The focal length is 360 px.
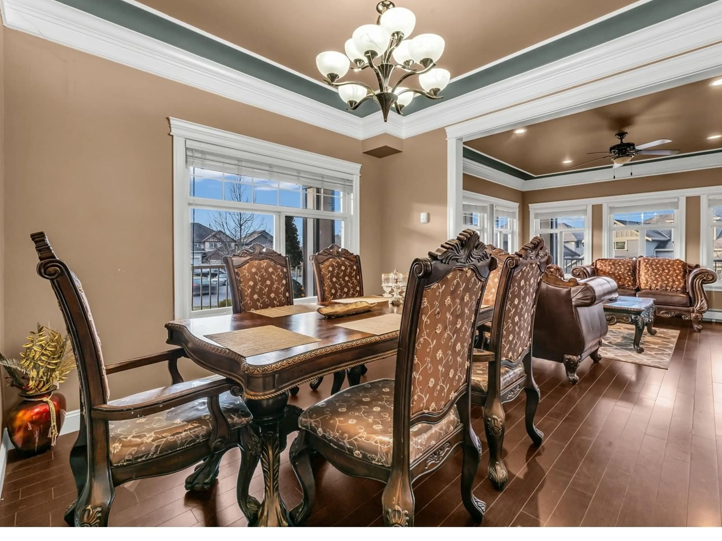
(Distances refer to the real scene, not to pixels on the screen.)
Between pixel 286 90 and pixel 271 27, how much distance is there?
0.90 metres

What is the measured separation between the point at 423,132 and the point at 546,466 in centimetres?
352

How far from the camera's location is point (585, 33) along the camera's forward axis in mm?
2607

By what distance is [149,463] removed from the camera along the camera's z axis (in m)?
1.30

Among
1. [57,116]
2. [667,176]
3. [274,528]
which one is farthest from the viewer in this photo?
[667,176]

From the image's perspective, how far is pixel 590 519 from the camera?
4.94 feet

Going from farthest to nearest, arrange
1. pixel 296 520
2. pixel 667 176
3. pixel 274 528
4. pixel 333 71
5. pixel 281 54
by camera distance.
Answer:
pixel 667 176, pixel 281 54, pixel 333 71, pixel 296 520, pixel 274 528

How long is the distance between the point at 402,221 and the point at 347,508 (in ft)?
10.8

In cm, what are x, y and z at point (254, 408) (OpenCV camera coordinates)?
(-40, 52, 141)

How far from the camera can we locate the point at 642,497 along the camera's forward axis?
1.63 m

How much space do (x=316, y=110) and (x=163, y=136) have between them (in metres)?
1.59

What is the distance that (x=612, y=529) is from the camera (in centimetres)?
127

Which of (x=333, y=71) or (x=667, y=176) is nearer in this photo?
(x=333, y=71)

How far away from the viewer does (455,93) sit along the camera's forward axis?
3605mm

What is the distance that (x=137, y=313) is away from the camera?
2777 millimetres

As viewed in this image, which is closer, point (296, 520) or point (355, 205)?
point (296, 520)

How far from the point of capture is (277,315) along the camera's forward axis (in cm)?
216

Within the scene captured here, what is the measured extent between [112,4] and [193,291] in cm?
212

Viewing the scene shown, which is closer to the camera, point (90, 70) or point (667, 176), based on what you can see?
point (90, 70)

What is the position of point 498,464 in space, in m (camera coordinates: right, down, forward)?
(0.68, 0.94, 1.75)

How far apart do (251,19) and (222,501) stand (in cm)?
299

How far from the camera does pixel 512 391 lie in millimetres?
1932

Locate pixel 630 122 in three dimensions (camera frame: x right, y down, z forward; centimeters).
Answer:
(343, -189, 429)
